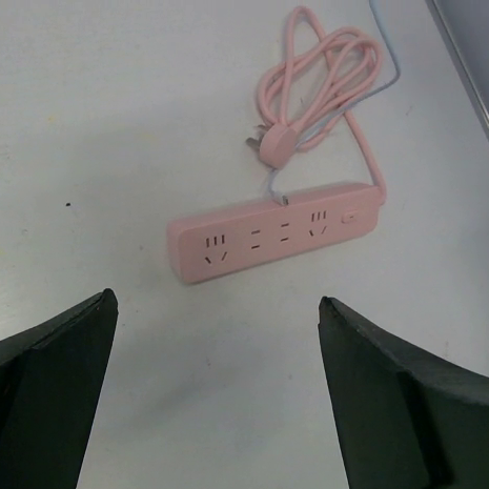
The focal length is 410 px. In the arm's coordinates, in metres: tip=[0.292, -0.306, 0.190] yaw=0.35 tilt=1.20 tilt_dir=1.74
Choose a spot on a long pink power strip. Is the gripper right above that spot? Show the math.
Long pink power strip: pixel (215, 244)
Going straight down, the gripper lands at: (127, 337)
Gap right in the image ≈ 0.052 m
Gap up in the image ≈ 0.068 m
Image right, in the arm's axes = (cos(yaw), sin(yaw)) = (cos(0.35), sin(0.35)) = (0.939, 0.343)
Image up, in the arm's axes = (-sin(yaw), cos(yaw)) = (-0.343, 0.939)
Move = gap right × image right + gap up × image up = 0.052 × (0.939, 0.343) + 0.068 × (-0.343, 0.939) = (0.026, 0.082) m
New position = tip + move = (0.292, -0.306) + (0.026, 0.082) = (0.318, -0.224) m
Length of the move = √(0.026² + 0.082²) = 0.086 m
Lined up (within 0.02 m)? 0.086 ≥ 0.02, so no
